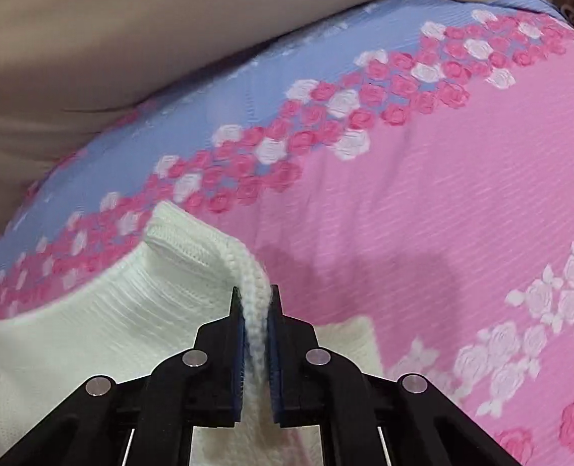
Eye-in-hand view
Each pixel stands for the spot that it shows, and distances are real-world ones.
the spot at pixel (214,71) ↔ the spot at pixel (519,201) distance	18.2 in.
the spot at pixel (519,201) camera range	7.5 in.
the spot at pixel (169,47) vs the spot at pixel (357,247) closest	The spot at pixel (357,247).
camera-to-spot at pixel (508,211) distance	7.5 in.
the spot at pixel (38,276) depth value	15.0 in.
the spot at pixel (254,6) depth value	12.9 in.
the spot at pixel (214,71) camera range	17.8 in.
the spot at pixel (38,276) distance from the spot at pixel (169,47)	16.2 in.
